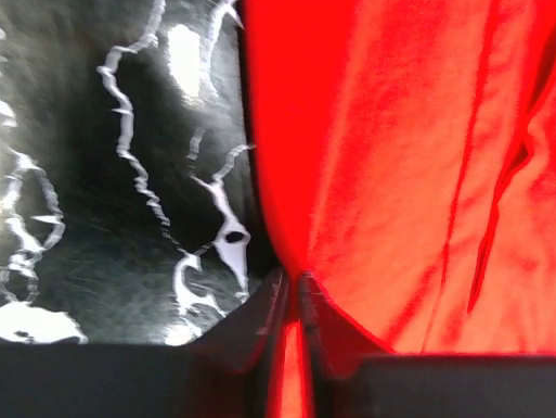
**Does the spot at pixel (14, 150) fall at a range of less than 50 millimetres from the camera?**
no

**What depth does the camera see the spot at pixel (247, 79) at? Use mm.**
It's 117 millimetres away.

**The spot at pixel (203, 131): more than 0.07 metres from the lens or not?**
yes

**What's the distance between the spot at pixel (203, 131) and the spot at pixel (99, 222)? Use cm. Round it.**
Roughly 4 centimetres in a straight line.

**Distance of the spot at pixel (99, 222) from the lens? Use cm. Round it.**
12 centimetres, roughly.

